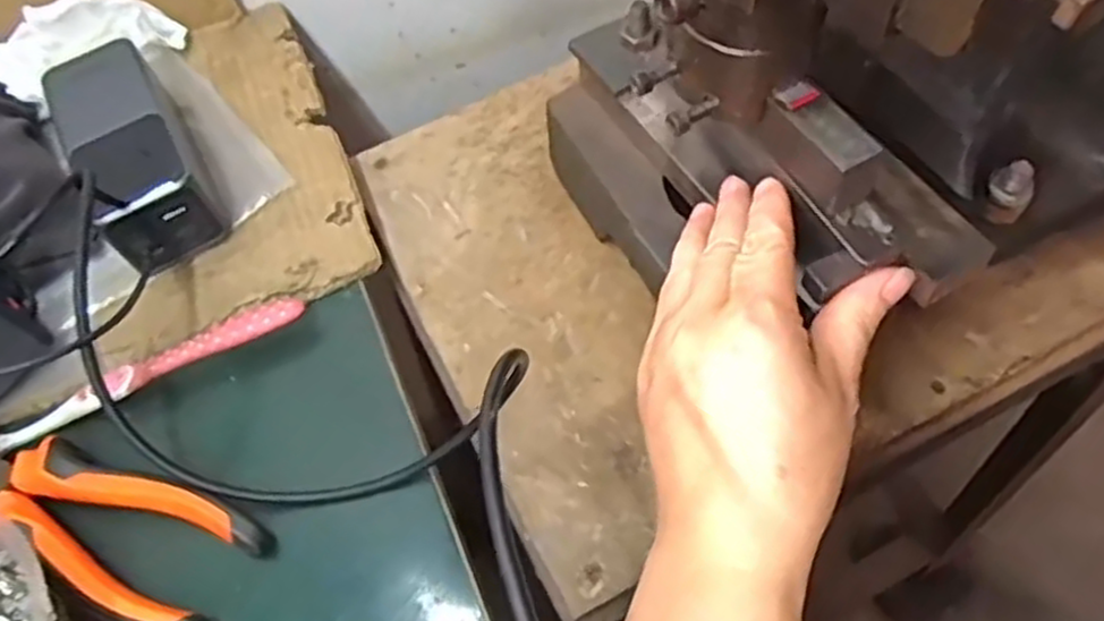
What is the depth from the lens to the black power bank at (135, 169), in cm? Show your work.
Edge pixels: (87, 52), (180, 259)
Real size across the view ≈ 12.3 cm
Size in the image = √((180 - 87)² + (259 - 52)²) = 227 px
Focal length ≈ 810 px
Distance from the camera = focal length · real size / size in the image = 810 · 12.3 / 227 = 43.9 cm
